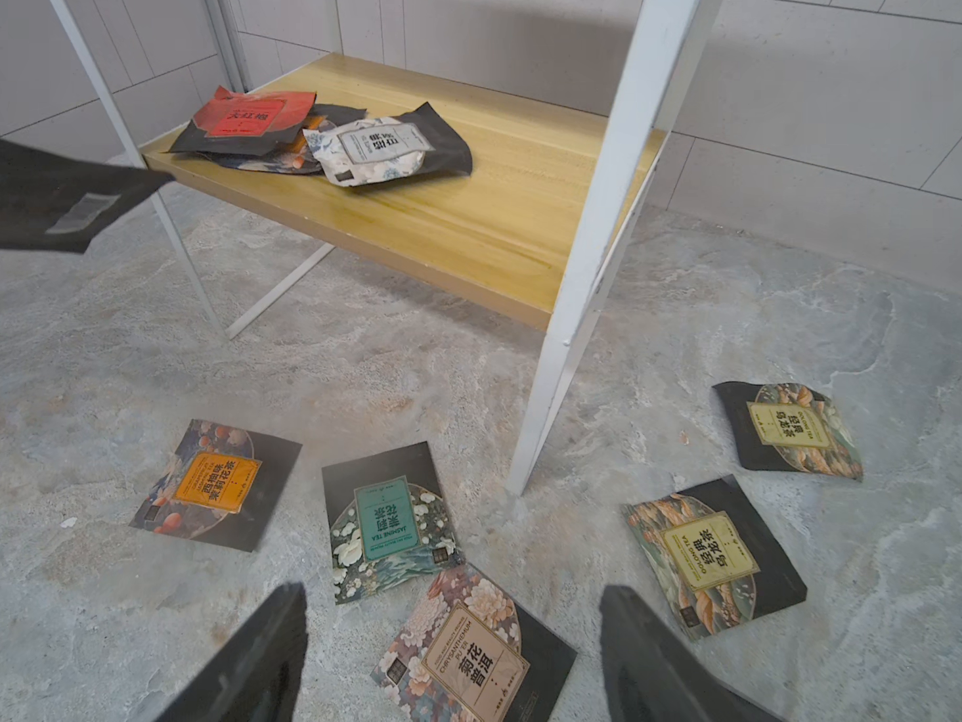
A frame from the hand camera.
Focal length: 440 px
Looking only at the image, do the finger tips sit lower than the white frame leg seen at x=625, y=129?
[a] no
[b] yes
b
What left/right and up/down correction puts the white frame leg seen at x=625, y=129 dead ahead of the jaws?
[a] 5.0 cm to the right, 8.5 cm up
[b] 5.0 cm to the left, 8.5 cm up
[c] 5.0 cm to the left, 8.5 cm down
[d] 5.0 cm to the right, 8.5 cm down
a
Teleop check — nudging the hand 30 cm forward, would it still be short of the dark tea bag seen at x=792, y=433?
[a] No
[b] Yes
a
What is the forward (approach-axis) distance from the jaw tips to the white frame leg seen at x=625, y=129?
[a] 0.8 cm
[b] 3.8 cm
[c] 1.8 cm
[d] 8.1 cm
d
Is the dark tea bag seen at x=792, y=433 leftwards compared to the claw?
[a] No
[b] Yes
a
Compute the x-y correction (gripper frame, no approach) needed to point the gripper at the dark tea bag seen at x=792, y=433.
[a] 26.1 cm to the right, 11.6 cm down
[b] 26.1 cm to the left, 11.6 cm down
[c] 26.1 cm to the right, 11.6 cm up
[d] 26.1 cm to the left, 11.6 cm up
a
